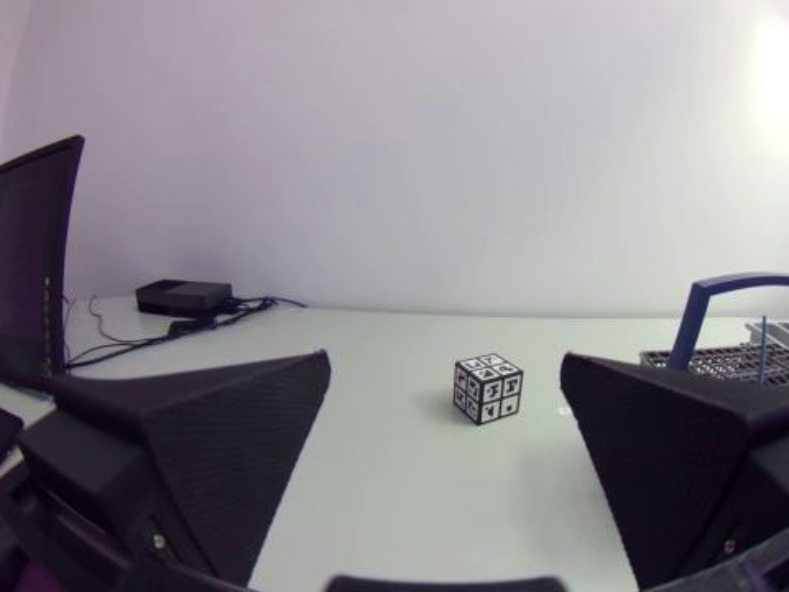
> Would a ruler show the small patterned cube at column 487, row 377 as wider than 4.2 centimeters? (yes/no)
Yes.
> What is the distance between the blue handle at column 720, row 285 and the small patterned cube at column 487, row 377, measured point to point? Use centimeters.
It comes to 26.5 centimeters.
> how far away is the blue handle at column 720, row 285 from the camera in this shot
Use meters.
Maybe 0.236 meters.
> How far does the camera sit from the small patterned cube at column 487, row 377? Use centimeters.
It's 40.7 centimeters away.
